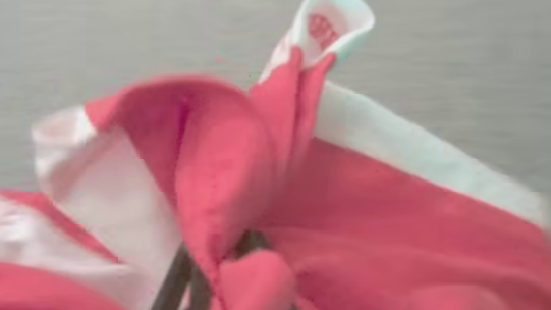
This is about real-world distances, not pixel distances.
Between the spot at pixel (445, 9) and the spot at pixel (191, 54), the distance is 4 inches.
Between the spot at pixel (191, 54) and the spot at pixel (471, 106), the more distant from the lens is the spot at pixel (191, 54).
The spot at pixel (44, 41) sits 11 inches from the camera.
The estimated depth of the spot at pixel (373, 69) from the camera is 8 inches.
